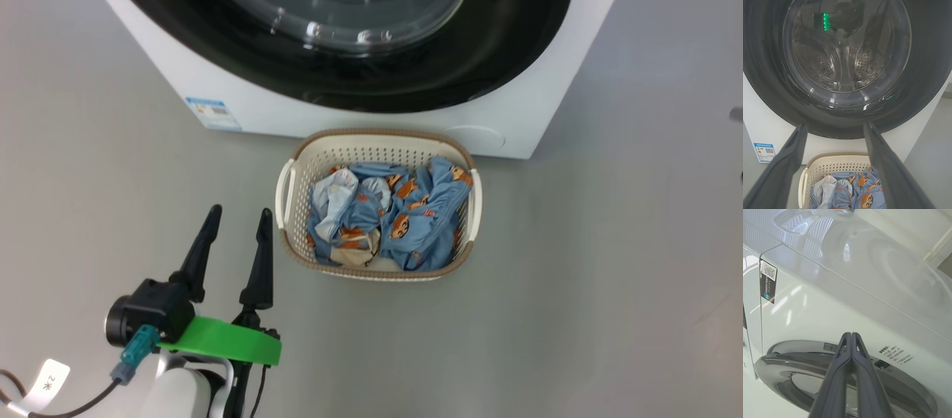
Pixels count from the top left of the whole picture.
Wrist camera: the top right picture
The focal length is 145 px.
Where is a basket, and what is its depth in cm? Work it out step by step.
Pixel: (834, 158)
Opposite edges: (798, 191), (858, 152)
Span in pixels = √((858 - 798)² + (191 - 152)²) = 72 px
Real span ≈ 22.2 cm
Distance = focal length · real span / span in pixels = 145 · 22.2 / 72 = 44.7 cm
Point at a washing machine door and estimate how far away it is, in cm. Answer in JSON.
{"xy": [932, 72], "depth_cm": 31.8}
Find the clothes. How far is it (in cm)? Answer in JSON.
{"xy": [854, 188], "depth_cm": 46.2}
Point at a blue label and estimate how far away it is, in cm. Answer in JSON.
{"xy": [764, 151], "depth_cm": 50.3}
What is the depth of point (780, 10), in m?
0.275
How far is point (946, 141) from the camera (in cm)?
76.0
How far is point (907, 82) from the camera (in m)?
0.349
